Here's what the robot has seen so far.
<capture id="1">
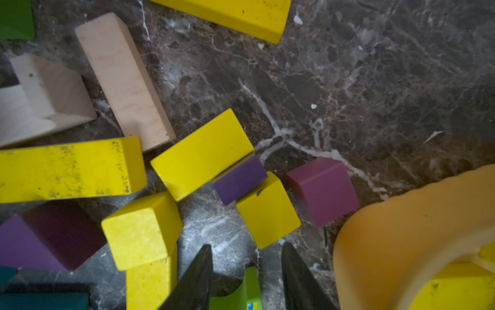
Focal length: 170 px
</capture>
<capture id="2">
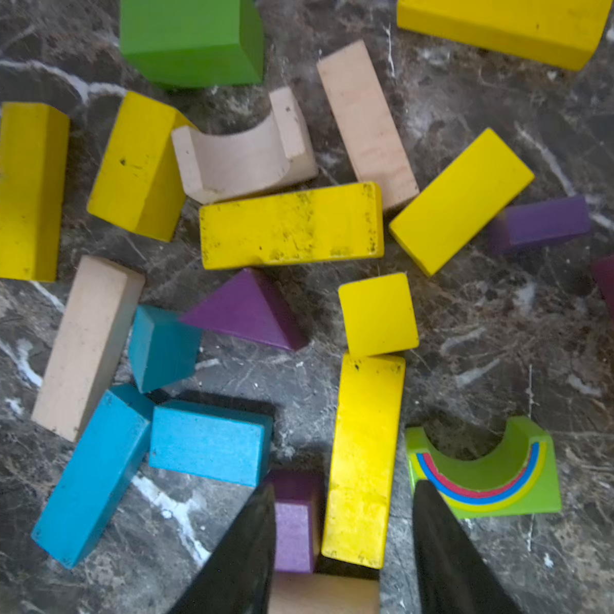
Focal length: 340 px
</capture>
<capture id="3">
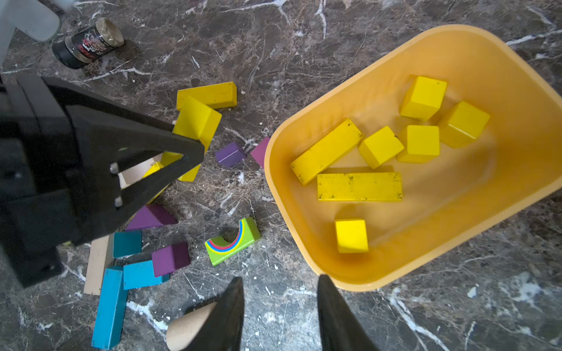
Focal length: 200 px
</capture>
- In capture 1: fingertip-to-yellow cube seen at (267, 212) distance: 2 centimetres
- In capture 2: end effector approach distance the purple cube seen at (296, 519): 3 centimetres
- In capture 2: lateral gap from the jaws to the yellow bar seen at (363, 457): Right: 1 centimetre
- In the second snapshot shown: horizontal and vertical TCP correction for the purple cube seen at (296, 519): Left: 2 centimetres, down: 6 centimetres
